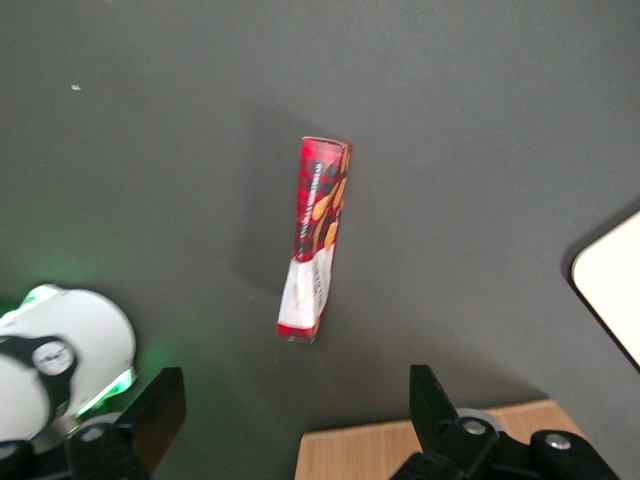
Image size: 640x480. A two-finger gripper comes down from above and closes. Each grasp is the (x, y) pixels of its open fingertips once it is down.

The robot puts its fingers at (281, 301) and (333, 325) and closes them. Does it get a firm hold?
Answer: No

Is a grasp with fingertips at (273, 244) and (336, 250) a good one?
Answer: Yes

